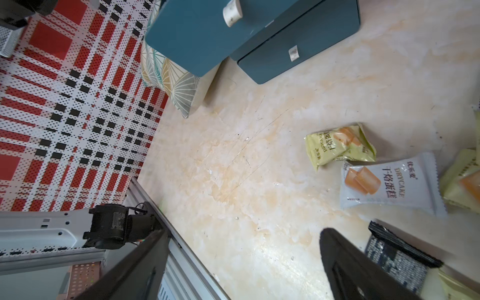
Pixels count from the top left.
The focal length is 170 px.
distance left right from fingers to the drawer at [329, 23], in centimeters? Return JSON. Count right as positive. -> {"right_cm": 12.5}
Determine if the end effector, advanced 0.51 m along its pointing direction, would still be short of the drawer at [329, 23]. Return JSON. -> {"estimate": false}
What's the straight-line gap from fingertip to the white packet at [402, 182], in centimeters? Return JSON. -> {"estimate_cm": 17.9}
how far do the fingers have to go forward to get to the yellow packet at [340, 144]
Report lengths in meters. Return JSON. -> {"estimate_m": 0.124}
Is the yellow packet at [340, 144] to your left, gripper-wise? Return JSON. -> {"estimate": false}
